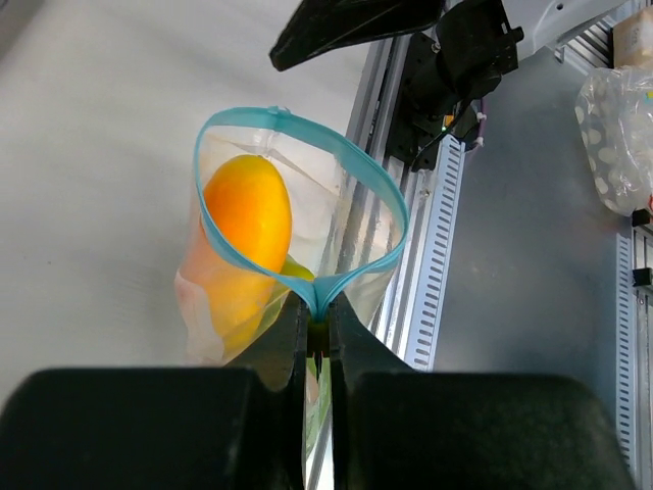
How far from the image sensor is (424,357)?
446 millimetres

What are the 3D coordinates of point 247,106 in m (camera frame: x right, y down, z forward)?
(-0.084, -0.149, 0.415)

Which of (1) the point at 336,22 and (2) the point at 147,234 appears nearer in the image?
(1) the point at 336,22

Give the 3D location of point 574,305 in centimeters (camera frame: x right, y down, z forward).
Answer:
(35.9, 8.3, 57.3)

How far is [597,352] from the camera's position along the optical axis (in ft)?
1.878

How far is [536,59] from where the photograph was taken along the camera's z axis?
66.3 cm

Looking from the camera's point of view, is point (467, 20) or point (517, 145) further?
point (517, 145)

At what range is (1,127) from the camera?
32.0cm

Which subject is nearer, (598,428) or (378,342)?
(598,428)

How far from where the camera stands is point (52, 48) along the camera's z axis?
0.348 meters

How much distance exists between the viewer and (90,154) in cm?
34.4

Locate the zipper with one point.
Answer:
(246, 114)

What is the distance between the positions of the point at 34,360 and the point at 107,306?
62 millimetres

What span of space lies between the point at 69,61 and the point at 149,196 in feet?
0.457

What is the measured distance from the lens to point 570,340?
1.816ft

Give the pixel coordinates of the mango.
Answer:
(246,218)

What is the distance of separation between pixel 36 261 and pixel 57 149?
9.7 centimetres

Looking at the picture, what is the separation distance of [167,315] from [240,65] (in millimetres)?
271

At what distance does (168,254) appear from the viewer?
354mm
